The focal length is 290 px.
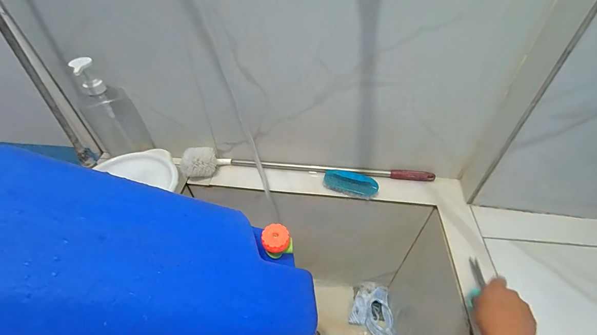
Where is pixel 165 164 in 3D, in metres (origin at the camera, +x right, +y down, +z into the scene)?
(-0.285, -0.006, 0.614)

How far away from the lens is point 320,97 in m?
0.577

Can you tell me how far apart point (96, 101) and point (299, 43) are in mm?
427

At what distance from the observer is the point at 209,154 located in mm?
673

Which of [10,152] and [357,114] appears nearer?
[10,152]

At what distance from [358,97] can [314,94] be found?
88 mm

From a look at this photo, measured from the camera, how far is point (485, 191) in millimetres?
589

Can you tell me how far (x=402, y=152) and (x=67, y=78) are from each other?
0.759 meters

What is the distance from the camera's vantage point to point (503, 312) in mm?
377

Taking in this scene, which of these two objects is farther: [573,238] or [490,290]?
[573,238]

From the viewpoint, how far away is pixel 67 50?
1.929 feet

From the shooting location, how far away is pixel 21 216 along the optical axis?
22.3cm

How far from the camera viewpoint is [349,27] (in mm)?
490

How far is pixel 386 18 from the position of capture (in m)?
0.469

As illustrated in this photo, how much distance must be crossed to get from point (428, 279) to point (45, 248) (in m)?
0.828

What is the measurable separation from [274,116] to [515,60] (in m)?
0.445

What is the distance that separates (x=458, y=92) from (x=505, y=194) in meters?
0.238

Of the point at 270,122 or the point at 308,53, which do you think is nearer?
the point at 308,53

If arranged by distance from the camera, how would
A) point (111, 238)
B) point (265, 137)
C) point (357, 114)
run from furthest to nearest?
point (265, 137) → point (357, 114) → point (111, 238)

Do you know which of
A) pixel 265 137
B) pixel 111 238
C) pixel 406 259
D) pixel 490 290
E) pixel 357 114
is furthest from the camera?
pixel 406 259

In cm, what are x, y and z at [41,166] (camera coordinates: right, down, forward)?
(-23.3, -0.1, 25.9)

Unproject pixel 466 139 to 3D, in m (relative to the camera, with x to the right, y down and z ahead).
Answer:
(0.348, -0.059, 0.593)

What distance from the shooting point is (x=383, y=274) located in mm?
857
